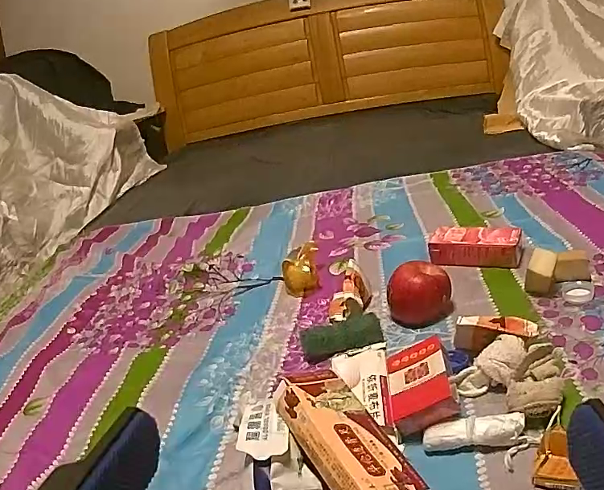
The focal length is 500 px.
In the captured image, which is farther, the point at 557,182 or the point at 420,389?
the point at 557,182

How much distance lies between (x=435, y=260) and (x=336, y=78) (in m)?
1.42

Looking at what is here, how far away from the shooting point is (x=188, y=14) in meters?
1.96

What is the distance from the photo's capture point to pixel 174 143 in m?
2.12

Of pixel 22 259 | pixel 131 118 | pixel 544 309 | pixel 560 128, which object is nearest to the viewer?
pixel 544 309

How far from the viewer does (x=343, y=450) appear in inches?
13.22

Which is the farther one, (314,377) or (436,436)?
(314,377)

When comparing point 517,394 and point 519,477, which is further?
point 517,394

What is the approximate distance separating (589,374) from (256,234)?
0.68 metres

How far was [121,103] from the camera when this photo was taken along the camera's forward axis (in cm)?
204.4

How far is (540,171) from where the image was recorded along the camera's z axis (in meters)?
0.99

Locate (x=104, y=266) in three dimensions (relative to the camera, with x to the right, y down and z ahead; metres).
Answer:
(-0.419, 0.040, 0.985)

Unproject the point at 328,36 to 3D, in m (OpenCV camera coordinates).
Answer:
(0.090, -0.855, 1.890)

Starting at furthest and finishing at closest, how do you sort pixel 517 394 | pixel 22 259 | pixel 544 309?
pixel 22 259 → pixel 544 309 → pixel 517 394

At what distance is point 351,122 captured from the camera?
179.5 centimetres

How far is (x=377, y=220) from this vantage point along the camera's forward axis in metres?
0.91

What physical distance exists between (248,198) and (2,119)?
1.08m

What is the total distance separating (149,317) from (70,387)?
0.609ft

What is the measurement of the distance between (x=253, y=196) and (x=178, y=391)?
2.487 ft

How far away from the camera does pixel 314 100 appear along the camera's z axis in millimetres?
1976

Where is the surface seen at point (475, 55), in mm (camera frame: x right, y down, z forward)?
(688, -788, 1824)

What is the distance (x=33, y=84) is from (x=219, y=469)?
1806mm

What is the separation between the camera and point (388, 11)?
5.995ft
